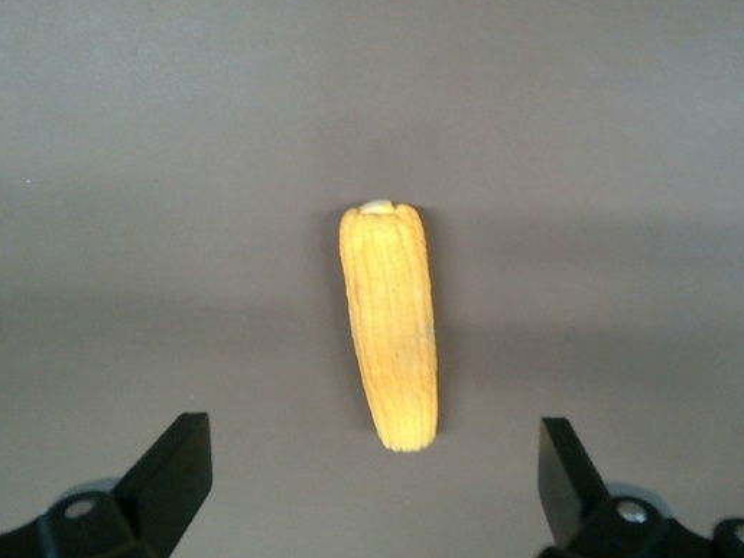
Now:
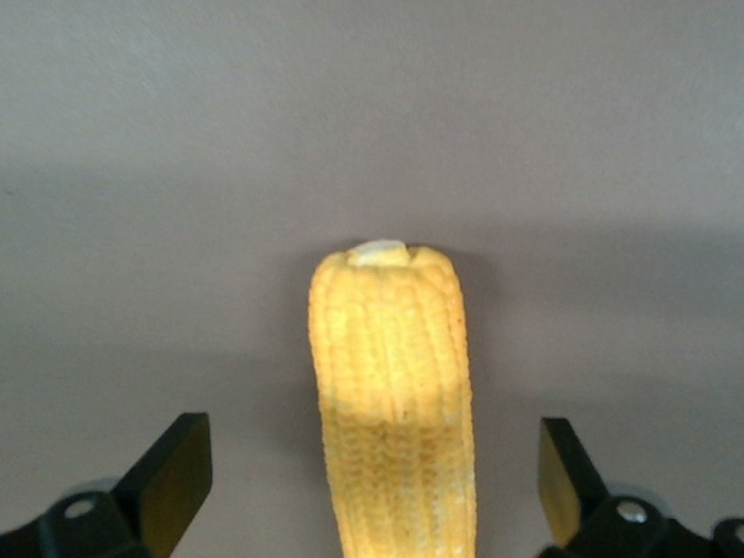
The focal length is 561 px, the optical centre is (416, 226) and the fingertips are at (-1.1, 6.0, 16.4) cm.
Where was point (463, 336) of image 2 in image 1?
[424, 252]
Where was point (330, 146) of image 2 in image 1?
[346, 147]
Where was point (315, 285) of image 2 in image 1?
[343, 224]
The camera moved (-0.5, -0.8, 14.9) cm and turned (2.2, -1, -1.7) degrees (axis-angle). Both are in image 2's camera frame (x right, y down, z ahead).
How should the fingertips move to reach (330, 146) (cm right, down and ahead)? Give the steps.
Match in image 1: (346, 147)
Lens distortion: small
Corrected for the turn = (346, 147) rotated by (-2.2, 1, 1.7) degrees = (358, 167)
Disparity in x = 358 - 330 = 28 px
Pixels from centre = 358 - 416 = -58 px
Depth = (focal length × move right - pixels from centre × move ahead) / disparity = (561 × (-0.5) - (-58) × 14.9) / 28 = (-280.5 - (-864.2)) / 28 = 583.7 / 28 = 20.8 cm
Right of the camera = (x - centre x) × depth / focal length = (330 - 416) × 20.8 / 561 = -3.2 cm
Down from the camera = (y - centre y) × depth / focal length = (146 - 226) × 20.8 / 561 = -3.0 cm
Offset = (right, down, depth) - fingertips = (-3.2, -3.0, 20.8) - (-1.1, 6.0, 16.4) = (-2.1, -9.0, 4.4) cm
Between the fingers? no
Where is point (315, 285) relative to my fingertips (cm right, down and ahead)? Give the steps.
Match in image 1: (343, 224)
Lens distortion: small
Corrected for the turn = (343, 224) rotated by (-2.2, 1, 1.7) degrees = (353, 244)
Disparity in y = 244 - 285 = -41 px
Pixels from centre = 244 - 226 = 18 px
Depth = (focal length × move down - pixels from centre × move ahead) / disparity = (561 × (-0.8) - 18 × 14.9) / (-41) = (-448.8 - 268.2) / (-41) = -717 / (-41) = 17.5 cm
Right of the camera = (x - centre x) × depth / focal length = (315 - 416) × 17.5 / 561 = -3.2 cm
Down from the camera = (y - centre y) × depth / focal length = (285 - 226) × 17.5 / 561 = 1.8 cm
Offset = (right, down, depth) - fingertips = (-3.2, 1.8, 17.5) - (-1.1, 6.0, 16.4) = (-2.1, -4.2, 1.1) cm
Between the fingers? no
